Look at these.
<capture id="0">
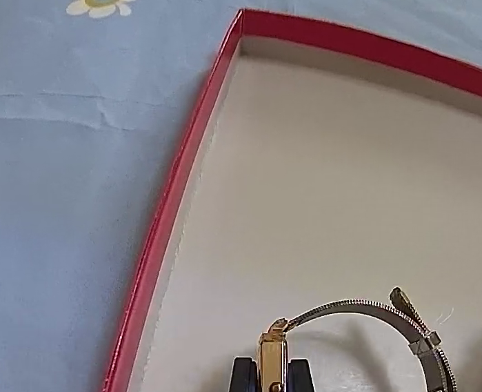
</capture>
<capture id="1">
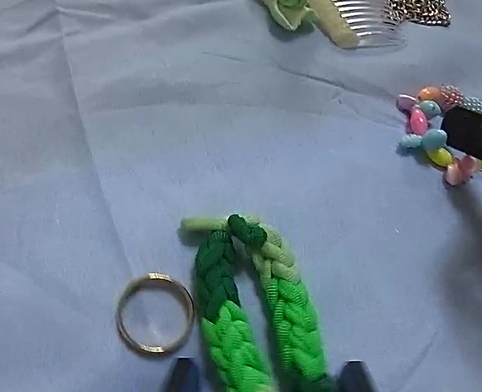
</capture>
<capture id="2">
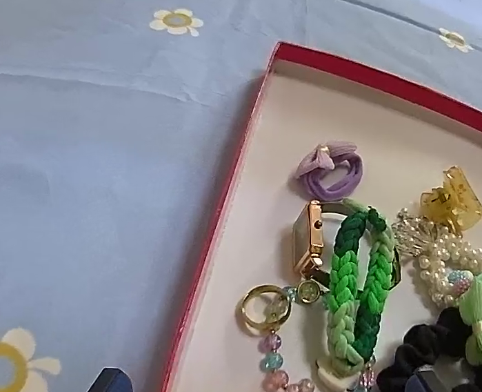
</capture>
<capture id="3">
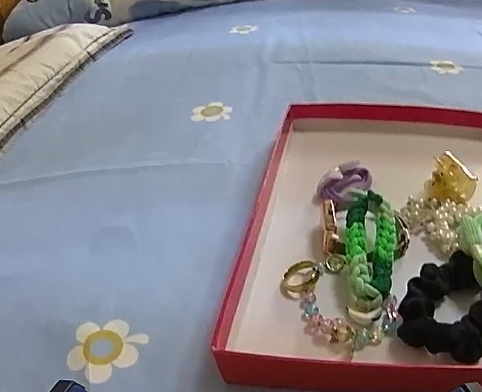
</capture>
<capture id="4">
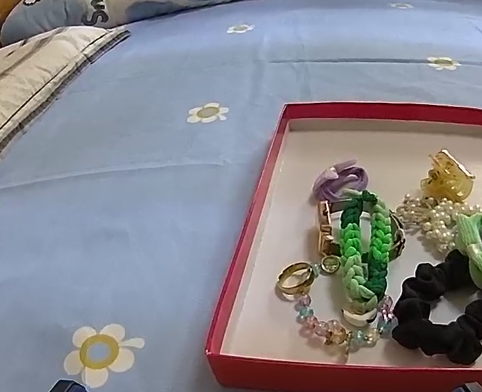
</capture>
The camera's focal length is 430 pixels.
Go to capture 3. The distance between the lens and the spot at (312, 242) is 28.5 centimetres.
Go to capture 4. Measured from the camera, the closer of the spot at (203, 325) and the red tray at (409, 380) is the red tray at (409, 380).
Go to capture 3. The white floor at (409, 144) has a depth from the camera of 37.5 centimetres.
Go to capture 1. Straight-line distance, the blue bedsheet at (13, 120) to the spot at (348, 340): 14.3 centimetres.
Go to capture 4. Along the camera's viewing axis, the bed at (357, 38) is 60.8 centimetres out.
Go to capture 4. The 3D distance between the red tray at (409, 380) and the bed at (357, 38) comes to 55.7 centimetres.
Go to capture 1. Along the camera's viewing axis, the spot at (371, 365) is 12.4 centimetres out.
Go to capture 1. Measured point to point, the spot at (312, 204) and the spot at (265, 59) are 7.1 centimetres apart.
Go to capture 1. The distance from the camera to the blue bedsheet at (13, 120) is 14.4 centimetres.
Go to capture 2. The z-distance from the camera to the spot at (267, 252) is 22.1 centimetres.
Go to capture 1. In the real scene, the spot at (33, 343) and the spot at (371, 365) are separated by 10.6 centimetres, point to point.
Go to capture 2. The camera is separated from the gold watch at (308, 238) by 20.7 centimetres.
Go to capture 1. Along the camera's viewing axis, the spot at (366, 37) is 20.0 centimetres out.
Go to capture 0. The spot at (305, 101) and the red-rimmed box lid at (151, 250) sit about 11.1 centimetres from each other.
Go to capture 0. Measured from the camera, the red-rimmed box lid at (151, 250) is 12.9 centimetres away.
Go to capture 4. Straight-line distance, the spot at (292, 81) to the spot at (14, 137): 37.6 centimetres.
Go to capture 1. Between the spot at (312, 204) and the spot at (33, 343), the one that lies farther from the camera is the spot at (312, 204).
